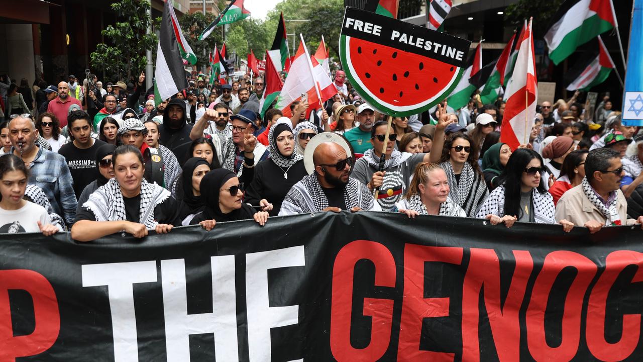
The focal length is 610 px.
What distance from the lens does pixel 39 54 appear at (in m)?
26.5

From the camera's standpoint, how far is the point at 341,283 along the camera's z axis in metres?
3.87

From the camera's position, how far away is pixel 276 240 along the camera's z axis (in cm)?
384

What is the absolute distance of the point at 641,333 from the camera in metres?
4.06

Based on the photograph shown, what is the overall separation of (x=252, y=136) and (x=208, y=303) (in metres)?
2.69

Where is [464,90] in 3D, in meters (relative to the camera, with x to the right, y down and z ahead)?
(2.58, -1.63, 11.05)

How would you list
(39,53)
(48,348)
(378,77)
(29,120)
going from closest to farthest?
(48,348) < (378,77) < (29,120) < (39,53)

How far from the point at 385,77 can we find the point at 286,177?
57.0 inches

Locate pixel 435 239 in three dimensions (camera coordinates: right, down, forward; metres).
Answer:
(0.73, 0.38, 3.93)

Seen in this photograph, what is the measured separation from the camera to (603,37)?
16500 mm

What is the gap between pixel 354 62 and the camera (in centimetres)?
445

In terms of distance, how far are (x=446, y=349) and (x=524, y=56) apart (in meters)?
4.21

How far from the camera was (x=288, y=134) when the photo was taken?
18.2 ft

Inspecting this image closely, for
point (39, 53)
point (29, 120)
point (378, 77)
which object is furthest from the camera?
point (39, 53)

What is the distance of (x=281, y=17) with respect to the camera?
449 inches

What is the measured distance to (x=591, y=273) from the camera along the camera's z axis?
13.2 ft

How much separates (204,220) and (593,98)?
1588cm

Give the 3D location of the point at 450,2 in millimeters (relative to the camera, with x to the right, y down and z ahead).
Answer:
(2289, -3152, 10859)

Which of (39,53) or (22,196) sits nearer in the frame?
(22,196)

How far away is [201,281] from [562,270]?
2.31 metres

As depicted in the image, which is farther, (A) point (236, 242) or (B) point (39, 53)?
(B) point (39, 53)

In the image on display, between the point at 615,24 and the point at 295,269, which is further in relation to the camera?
the point at 615,24

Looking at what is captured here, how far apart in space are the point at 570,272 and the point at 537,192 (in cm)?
88
